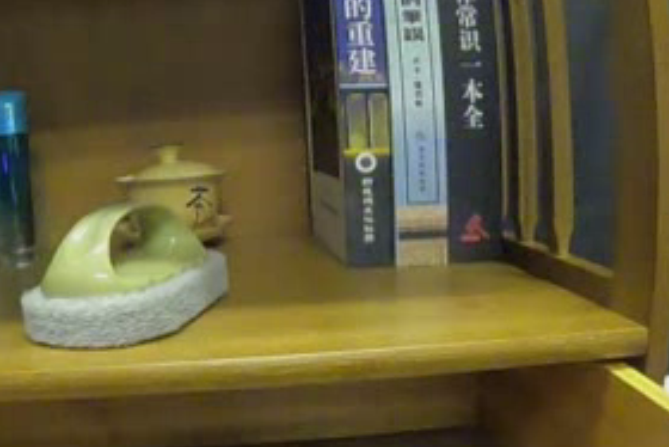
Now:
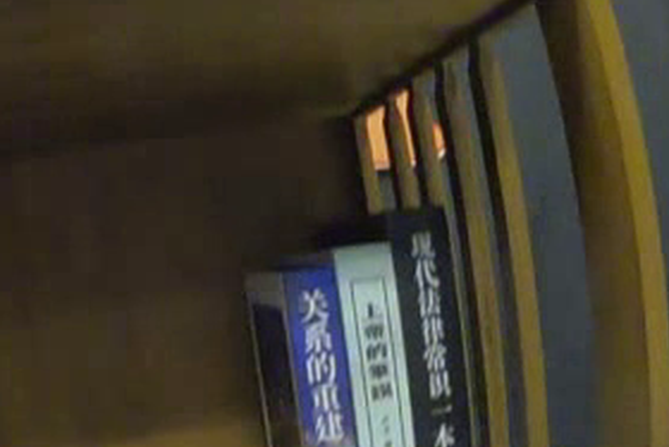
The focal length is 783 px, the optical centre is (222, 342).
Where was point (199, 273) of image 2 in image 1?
out of view
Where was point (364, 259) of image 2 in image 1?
out of view
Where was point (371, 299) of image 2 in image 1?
out of view
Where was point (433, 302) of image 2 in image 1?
out of view
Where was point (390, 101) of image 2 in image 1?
out of view
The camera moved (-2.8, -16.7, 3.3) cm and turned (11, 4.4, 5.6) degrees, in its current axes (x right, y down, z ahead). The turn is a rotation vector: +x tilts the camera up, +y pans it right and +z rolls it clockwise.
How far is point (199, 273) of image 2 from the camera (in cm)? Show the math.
Same point in image 1: out of view, so can't triangulate
Estimated depth ≈ 62.9 cm
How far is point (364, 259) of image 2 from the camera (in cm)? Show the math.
Same point in image 1: out of view, so can't triangulate
Estimated depth ≈ 44.5 cm
